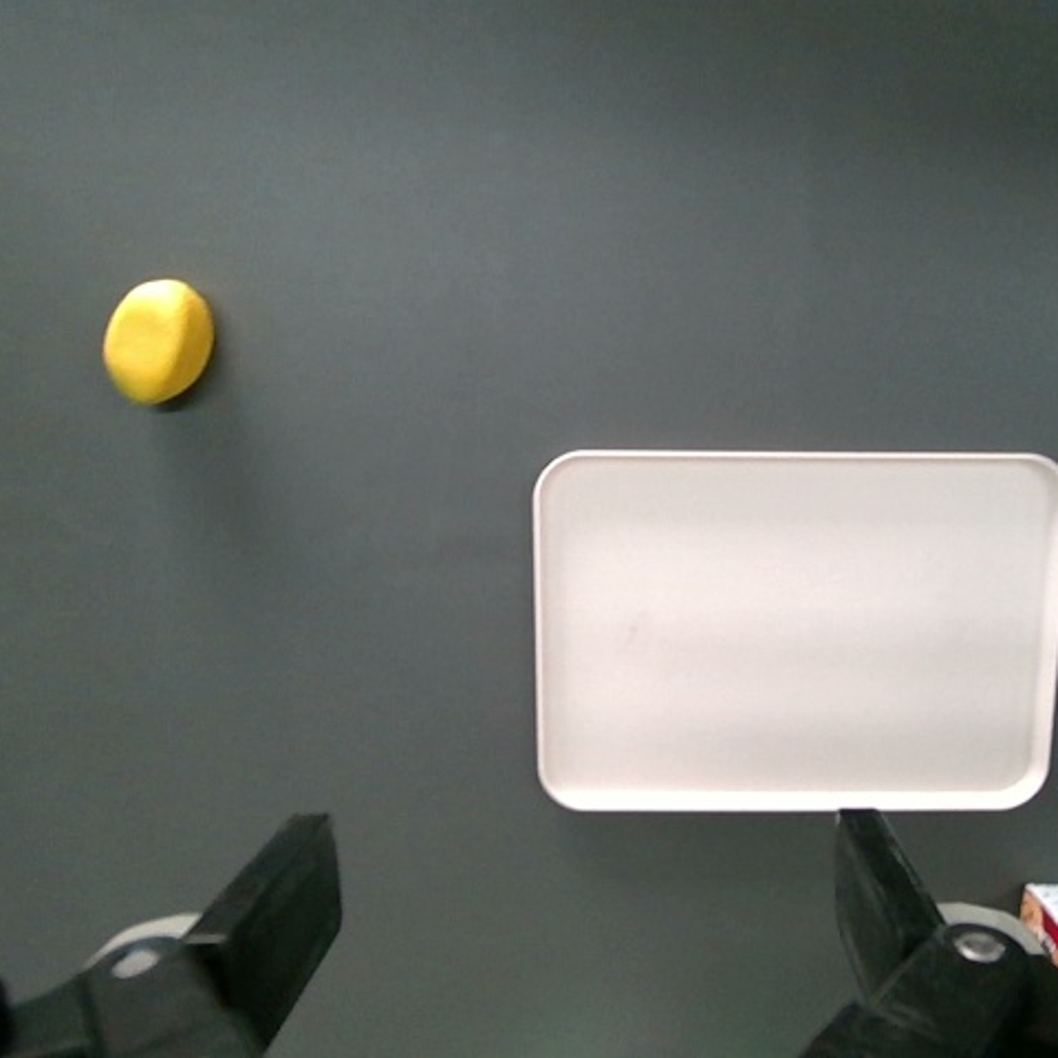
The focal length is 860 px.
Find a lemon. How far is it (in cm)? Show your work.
Position in the image: (159, 340)
Endpoints: (158, 281), (158, 404)
Span in pixels = 404 - 281 = 123 px
Physical span ≈ 8.0 cm
Depth = focal length × physical span / span in pixels = 860 × 8.0 / 123 = 55.9 cm
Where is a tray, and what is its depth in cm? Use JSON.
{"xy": [803, 629], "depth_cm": 61.4}
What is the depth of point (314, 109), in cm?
56.4
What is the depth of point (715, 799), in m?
0.630
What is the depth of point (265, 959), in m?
0.120
